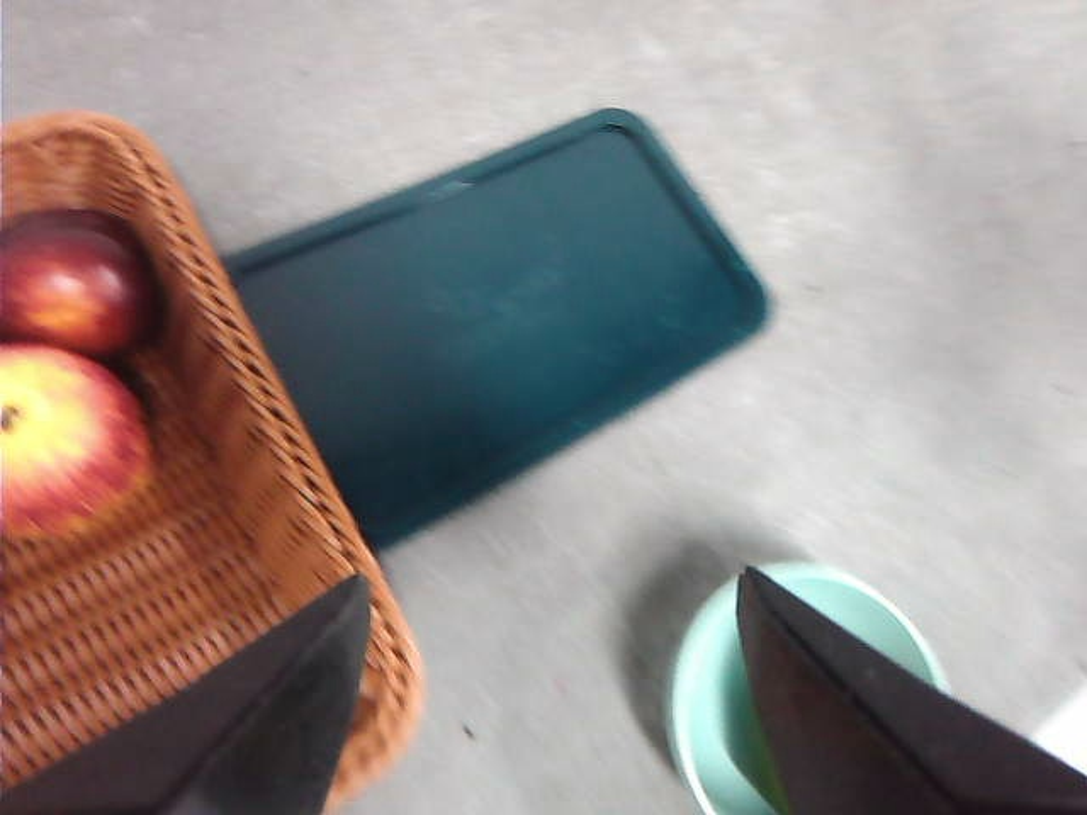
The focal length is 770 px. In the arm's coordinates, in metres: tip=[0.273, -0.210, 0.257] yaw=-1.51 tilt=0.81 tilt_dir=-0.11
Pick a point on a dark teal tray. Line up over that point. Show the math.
Dark teal tray: at (493, 321)
Going straight down, the gripper lands at: (462, 702)
Offset right in the image ≈ 0.005 m
Offset up in the image ≈ 0.183 m
Image right, in the arm's axes = (cos(yaw), sin(yaw)) = (cos(-1.51), sin(-1.51)) = (0.061, -0.998)
Image up, in the arm's axes = (-sin(yaw), cos(yaw)) = (0.998, 0.061)
Move = offset right · image right + offset up · image up = 0.005 · (0.061, -0.998) + 0.183 · (0.998, 0.061) = (0.183, 0.006) m
New position = tip + move = (0.273, -0.210) + (0.183, 0.006) = (0.456, -0.204) m
Length of the move = √(0.183² + 0.006²) = 0.183 m
Lined up before moving (within 0.02 m)? 0.183 ≥ 0.02, so no
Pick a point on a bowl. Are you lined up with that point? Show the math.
Bowl: at (712, 681)
Going straight down, the gripper lands at: (462, 702)
Offset right in the image ≈ 0.115 m
Offset up in the image ≈ 0.011 m
Image right, in the arm's axes = (cos(yaw), sin(yaw)) = (cos(-1.51), sin(-1.51)) = (0.061, -0.998)
Image up, in the arm's axes = (-sin(yaw), cos(yaw)) = (0.998, 0.061)
Move = offset right · image right + offset up · image up = 0.115 · (0.061, -0.998) + 0.011 · (0.998, 0.061) = (0.018, -0.114) m
New position = tip + move = (0.273, -0.210) + (0.018, -0.114) = (0.291, -0.324) m
Length of the move = √(0.018² + (-0.114)²) = 0.115 m
Lined up (within 0.02 m)? 0.115 ≥ 0.02, so no
